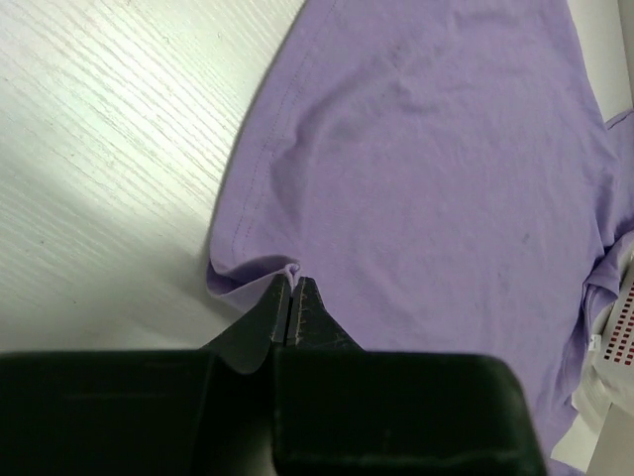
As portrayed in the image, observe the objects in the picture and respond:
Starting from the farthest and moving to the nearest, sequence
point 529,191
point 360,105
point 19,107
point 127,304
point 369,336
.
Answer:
point 529,191 > point 369,336 > point 360,105 > point 127,304 > point 19,107

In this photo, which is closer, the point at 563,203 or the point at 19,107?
the point at 19,107

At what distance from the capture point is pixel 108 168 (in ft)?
0.529

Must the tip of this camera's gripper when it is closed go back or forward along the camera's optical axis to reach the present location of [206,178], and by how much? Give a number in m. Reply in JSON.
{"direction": "forward", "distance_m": 0.038}

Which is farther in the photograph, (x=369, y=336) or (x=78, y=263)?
(x=369, y=336)

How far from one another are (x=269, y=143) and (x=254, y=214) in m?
0.038

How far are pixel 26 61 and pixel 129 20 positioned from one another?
42 millimetres

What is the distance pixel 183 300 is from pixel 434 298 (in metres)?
0.210

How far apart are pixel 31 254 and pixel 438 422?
168 mm

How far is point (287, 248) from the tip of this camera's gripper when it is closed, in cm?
7.3

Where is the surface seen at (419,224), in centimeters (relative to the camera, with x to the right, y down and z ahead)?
(8.3, -1.3, 29.4)

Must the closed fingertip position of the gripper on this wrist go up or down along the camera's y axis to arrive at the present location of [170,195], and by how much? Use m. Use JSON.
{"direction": "up", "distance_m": 0.038}

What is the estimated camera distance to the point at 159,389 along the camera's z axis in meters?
0.032

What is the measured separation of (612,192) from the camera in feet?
1.757

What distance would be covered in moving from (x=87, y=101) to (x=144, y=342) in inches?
4.22

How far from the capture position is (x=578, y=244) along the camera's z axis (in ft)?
1.622

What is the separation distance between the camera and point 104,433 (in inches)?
1.17

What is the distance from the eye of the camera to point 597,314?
591mm

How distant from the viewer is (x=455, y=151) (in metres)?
0.304

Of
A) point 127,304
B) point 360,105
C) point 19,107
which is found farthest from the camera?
point 360,105

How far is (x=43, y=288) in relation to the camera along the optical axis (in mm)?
154

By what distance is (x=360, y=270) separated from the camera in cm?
26.1

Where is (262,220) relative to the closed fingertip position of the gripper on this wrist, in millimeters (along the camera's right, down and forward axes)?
(-20, -28, 60)

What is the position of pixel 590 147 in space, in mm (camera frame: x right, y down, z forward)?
(345, -116, 471)

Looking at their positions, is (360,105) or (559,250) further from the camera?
(559,250)

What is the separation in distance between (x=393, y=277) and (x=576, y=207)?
1.097 feet

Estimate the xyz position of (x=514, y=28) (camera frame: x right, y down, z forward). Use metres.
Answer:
(0.175, -0.182, 0.328)
